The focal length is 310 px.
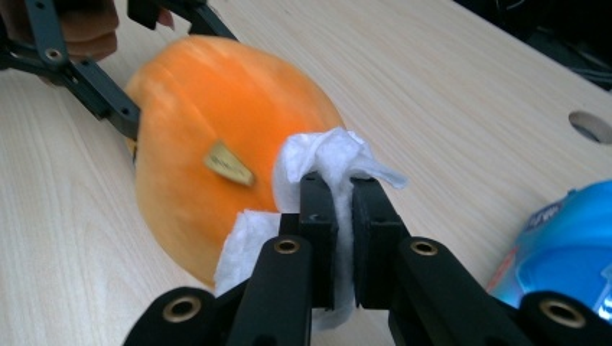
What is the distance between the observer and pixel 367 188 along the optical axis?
9.1 cm

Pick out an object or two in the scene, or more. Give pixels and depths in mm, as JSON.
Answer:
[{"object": "white wipe", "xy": [325, 163], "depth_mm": 96}, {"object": "small yellowish tag", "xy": [230, 165], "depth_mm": 112}]

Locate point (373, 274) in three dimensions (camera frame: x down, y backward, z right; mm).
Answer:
(24, -75, 16)

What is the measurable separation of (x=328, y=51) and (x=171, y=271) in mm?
278

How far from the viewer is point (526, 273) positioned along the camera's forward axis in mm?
163

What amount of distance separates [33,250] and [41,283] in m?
0.023

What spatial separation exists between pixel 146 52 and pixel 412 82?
0.910ft

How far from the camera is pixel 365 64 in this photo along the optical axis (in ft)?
1.140

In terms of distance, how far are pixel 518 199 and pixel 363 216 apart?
0.804 feet

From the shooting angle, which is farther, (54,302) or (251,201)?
(54,302)

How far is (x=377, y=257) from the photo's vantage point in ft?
0.243

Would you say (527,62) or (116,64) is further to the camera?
(527,62)

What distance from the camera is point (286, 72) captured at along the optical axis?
141 mm

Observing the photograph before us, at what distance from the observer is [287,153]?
0.333 ft

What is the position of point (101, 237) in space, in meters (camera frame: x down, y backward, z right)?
(0.041, -0.201, -0.131)

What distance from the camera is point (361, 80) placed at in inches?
12.96

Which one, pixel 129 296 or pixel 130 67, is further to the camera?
pixel 130 67

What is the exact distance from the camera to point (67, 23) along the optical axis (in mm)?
180
